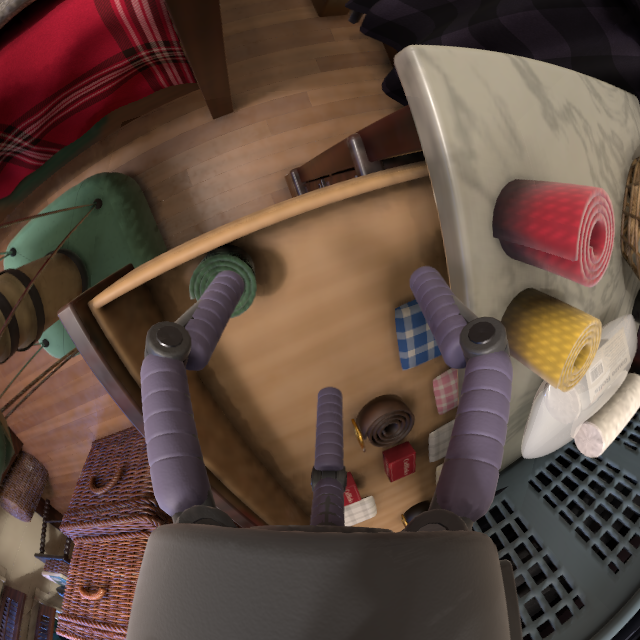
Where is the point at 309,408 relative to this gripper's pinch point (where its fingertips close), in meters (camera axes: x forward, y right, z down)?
(0.249, -0.018, 0.112)

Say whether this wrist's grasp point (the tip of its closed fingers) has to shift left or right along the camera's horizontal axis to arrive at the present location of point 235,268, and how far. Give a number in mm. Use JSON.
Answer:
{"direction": "left", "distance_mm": 72}

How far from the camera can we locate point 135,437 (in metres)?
0.94

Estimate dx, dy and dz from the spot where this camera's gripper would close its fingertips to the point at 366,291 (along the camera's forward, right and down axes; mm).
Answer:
(201, 50, -39)

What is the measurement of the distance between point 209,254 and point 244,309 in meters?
0.06

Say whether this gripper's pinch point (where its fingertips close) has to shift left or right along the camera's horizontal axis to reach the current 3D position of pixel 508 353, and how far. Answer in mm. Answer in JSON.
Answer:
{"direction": "right", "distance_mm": 50}

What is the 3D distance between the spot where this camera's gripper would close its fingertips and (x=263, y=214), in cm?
10.3

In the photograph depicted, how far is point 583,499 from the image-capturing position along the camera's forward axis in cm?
19.9

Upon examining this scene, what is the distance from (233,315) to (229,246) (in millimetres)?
72

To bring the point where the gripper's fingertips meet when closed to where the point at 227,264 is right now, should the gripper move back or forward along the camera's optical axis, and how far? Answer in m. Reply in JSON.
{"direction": "forward", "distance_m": 0.095}

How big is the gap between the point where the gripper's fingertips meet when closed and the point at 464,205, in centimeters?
10.5

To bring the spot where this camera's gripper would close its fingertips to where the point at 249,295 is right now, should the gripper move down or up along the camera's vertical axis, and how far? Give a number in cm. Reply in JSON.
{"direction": "up", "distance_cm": 2.7}

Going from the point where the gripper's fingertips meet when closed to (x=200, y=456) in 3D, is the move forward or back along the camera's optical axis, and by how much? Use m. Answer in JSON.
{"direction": "back", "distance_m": 0.069}

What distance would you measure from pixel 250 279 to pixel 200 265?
43mm

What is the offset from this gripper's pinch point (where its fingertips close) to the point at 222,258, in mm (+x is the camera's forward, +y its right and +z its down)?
(93, -82, -56)

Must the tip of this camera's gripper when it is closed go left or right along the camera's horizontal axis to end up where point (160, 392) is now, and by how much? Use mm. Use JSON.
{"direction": "left", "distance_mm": 43}

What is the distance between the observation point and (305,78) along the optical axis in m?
0.69

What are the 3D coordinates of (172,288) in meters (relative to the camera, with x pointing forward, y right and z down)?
(0.277, -0.153, -0.033)

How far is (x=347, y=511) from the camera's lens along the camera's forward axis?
49.6 cm

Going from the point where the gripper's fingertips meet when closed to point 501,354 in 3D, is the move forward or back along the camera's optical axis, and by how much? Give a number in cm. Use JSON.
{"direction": "back", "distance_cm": 6.4}
